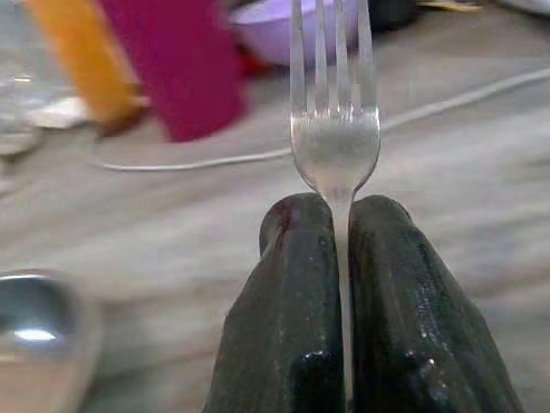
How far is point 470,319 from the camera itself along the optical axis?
0.062 metres

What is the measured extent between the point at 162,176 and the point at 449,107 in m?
0.210

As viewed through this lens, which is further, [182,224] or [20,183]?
[20,183]

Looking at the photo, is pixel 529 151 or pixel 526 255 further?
pixel 529 151

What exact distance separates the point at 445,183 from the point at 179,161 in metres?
0.212

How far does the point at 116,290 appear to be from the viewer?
23.7 centimetres

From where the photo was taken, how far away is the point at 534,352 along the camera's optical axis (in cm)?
13.9

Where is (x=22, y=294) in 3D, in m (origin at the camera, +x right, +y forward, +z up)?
(-0.116, 0.219, -0.040)

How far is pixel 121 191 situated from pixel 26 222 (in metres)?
0.075

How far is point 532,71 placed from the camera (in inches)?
11.55

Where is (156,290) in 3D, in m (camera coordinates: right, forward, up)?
(-0.057, 0.227, -0.040)

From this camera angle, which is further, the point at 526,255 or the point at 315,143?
the point at 526,255

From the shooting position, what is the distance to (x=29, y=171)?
1.477ft

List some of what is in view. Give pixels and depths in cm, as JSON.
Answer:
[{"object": "silver fork", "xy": [336, 144], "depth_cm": 11.4}]

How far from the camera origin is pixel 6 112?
1.841ft

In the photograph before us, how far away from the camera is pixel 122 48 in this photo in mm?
350

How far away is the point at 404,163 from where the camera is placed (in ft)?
0.828

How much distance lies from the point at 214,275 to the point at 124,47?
0.215m
